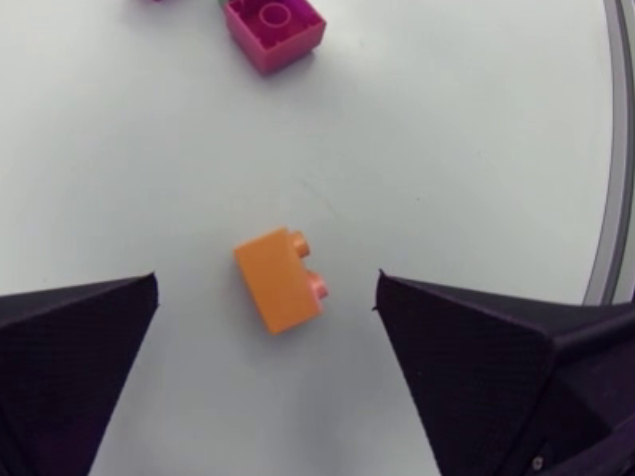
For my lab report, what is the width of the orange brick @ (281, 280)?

2.0 centimeters

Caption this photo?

An orange toy brick lies on a pale surface between two dark gripper fingers.

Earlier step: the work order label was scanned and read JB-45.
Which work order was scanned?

JB-45

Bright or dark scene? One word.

Bright

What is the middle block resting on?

a pale, smooth surface

